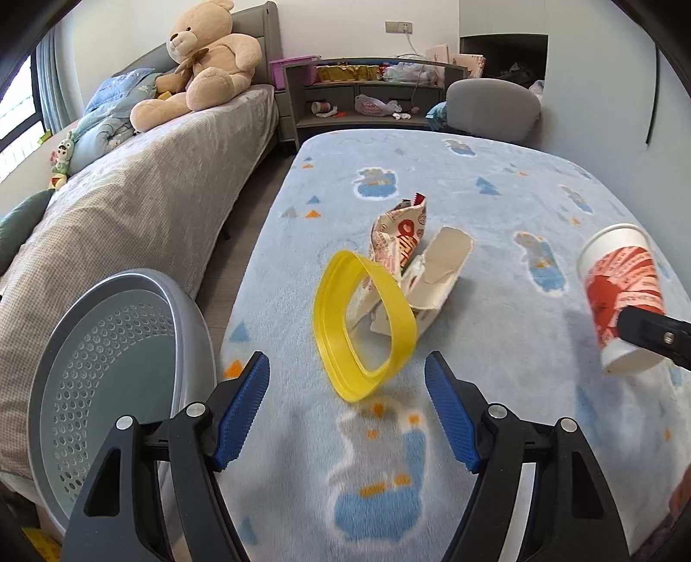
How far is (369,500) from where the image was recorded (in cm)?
10.7

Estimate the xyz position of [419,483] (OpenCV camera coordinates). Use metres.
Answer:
(0.038, 0.099, 0.111)

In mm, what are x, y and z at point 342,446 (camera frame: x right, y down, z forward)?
(-2, 82, 127)

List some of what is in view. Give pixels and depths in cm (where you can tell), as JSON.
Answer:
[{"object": "torn cardboard box", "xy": [441, 268], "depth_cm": 14.6}, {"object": "bed", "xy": [130, 208], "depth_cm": 41.5}, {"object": "cup", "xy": [622, 294]}, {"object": "blanket-covered table", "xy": [432, 173], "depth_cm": 31.7}, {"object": "shelf", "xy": [367, 91], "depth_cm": 113.2}, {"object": "yellow plastic ring", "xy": [363, 324]}]

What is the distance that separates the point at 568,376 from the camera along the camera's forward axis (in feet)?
0.443

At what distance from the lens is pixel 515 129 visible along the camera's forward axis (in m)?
0.649

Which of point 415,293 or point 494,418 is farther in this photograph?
point 415,293

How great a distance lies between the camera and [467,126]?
27.50 inches

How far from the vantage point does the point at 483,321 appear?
0.172 m

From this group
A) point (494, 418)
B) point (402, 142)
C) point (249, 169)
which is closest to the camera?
point (494, 418)

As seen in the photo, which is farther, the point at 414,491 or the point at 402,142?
the point at 402,142

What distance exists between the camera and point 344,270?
0.475 ft

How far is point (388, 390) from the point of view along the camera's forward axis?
147 millimetres

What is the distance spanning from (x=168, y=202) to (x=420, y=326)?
0.688m

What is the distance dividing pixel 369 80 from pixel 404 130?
47.52 inches

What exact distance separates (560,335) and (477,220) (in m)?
0.146

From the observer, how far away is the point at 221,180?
0.792 metres

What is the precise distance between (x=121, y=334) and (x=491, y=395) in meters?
0.362
